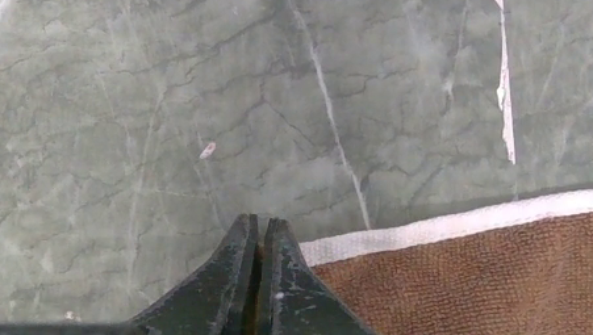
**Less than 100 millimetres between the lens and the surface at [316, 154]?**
No

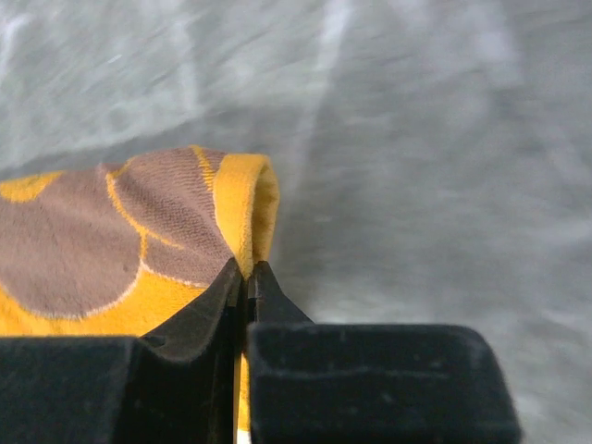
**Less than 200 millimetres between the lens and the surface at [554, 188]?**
Yes

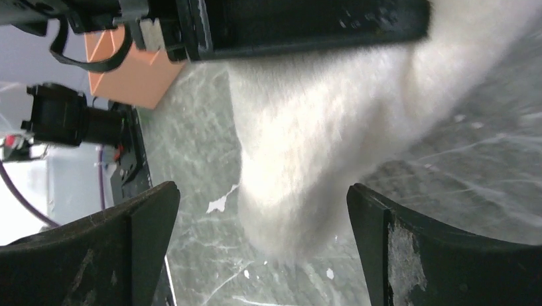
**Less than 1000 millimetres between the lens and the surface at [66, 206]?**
Yes

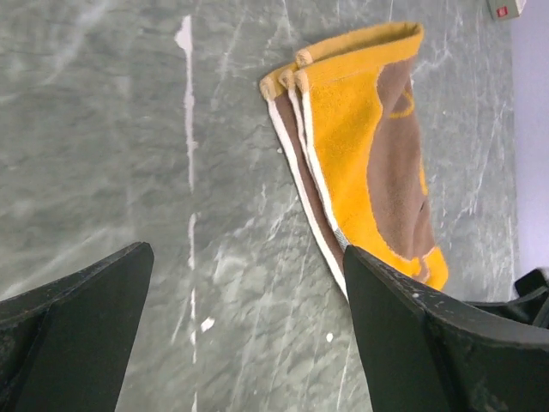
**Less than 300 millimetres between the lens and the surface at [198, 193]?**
Yes

